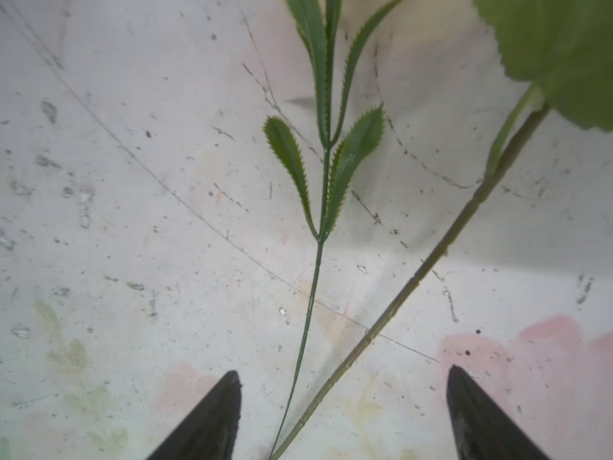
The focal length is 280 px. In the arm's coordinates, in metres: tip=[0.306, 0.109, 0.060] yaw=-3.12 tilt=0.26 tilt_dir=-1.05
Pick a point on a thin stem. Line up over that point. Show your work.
Thin stem: at (404, 293)
Going straight down, the gripper lands at: (355, 305)
Gap right in the image ≈ 0.024 m
Gap up in the image ≈ 0.008 m
Image right, in the arm's axes = (cos(yaw), sin(yaw)) = (cos(-3.12), sin(-3.12)) = (-1.000, -0.022)
Image up, in the arm's axes = (-sin(yaw), cos(yaw)) = (0.022, -1.000)
Move = gap right * image right + gap up * image up = 0.024 * (-1.000, -0.022) + 0.008 * (0.022, -1.000) = (-0.024, -0.009) m
Goal = tip + move = (0.306, 0.109) + (-0.024, -0.009) = (0.282, 0.100) m
Distance to move = sqrt((-0.024)^2 + (-0.009)^2) = 0.026 m
Lined up before moving (within 0.02 m)? 0.026 >= 0.02, so no
